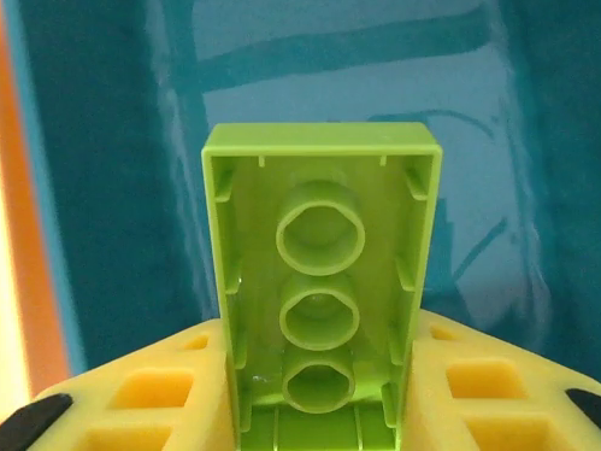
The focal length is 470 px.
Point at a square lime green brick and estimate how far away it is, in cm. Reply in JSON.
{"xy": [322, 209], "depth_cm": 7.3}
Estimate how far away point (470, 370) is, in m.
0.071
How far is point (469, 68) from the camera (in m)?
0.175
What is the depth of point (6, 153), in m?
0.142
